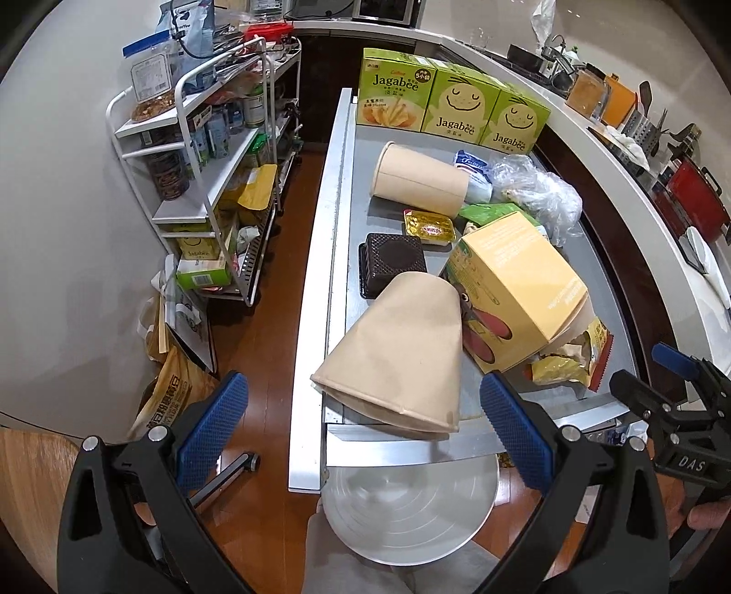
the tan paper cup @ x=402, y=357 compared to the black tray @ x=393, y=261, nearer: tan paper cup
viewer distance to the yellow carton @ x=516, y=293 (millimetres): 145
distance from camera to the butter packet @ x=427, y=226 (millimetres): 246
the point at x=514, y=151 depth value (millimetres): 385
